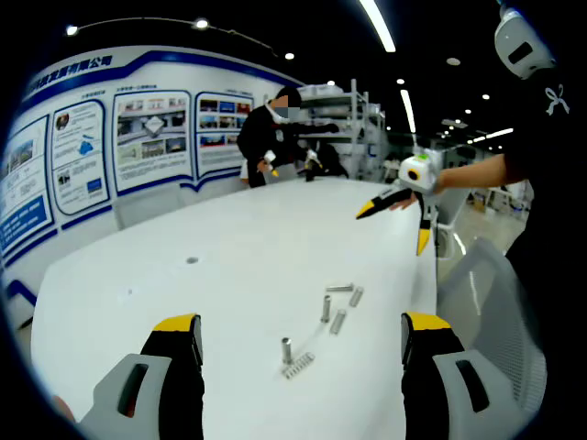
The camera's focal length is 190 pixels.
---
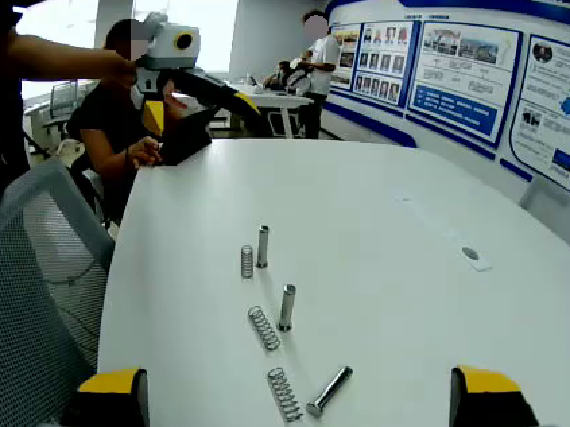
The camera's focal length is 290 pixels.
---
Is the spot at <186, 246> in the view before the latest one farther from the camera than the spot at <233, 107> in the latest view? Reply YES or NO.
YES.
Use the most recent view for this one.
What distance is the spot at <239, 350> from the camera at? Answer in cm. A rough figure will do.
25
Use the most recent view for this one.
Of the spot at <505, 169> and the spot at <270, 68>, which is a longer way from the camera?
spot at <270, 68>
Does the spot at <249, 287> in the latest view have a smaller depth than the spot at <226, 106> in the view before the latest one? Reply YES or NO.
YES.
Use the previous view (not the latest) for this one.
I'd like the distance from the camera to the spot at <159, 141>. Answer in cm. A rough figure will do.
155
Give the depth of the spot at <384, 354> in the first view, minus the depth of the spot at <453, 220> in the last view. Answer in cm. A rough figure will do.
-34
